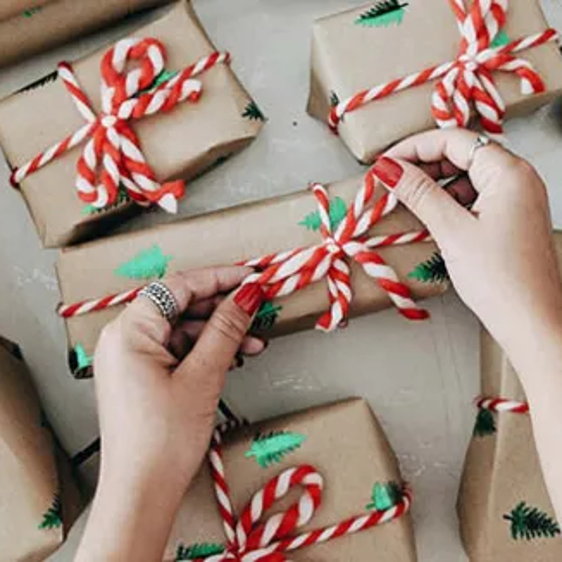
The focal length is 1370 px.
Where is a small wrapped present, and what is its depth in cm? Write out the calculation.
Pixel: (278, 254)
Opposite edges: (61, 281), (433, 247)
Size in pixels = √((433 - 61)² + (281 - 247)²) = 374 px
Real size ≈ 21.0 cm
Depth = focal length × real size / size in pixels = 1370 × 21.0 / 374 = 76.9 cm
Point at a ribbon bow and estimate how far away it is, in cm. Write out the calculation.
Pixel: (116, 121)
Opposite edges: (85, 202), (162, 45)
Size in pixels = √((162 - 85)² + (202 - 45)²) = 175 px
Real size ≈ 10.0 cm
Depth = focal length × real size / size in pixels = 1370 × 10.0 / 175 = 78.3 cm
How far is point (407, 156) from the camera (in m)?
0.766
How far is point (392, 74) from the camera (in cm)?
78.5
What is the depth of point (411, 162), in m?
0.768
